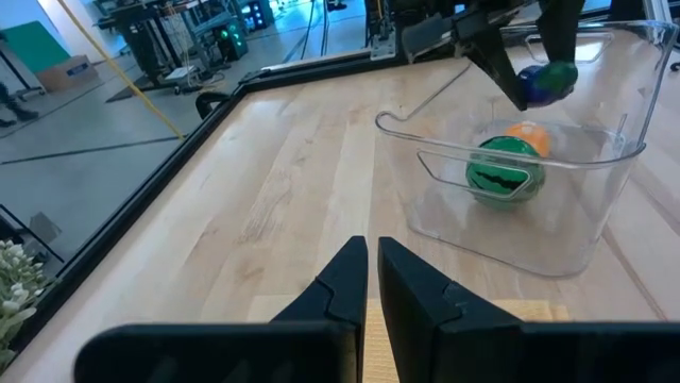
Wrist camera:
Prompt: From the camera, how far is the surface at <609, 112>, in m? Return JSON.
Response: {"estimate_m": 0.402}

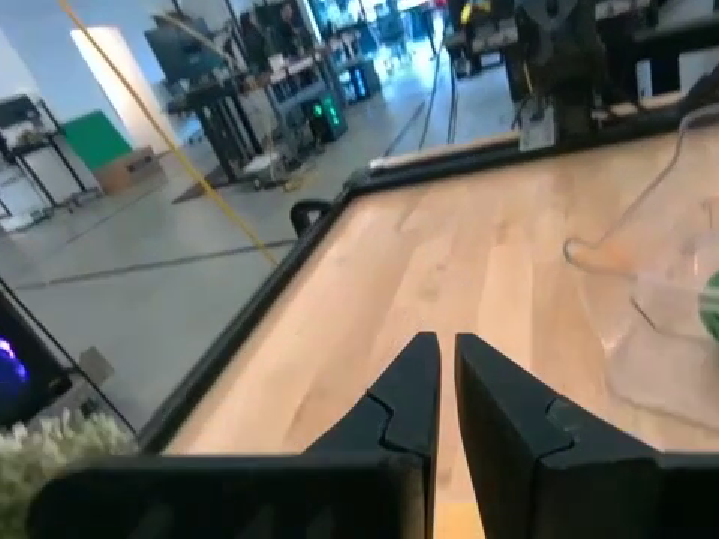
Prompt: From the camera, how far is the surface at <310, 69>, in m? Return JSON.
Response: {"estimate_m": 4.536}

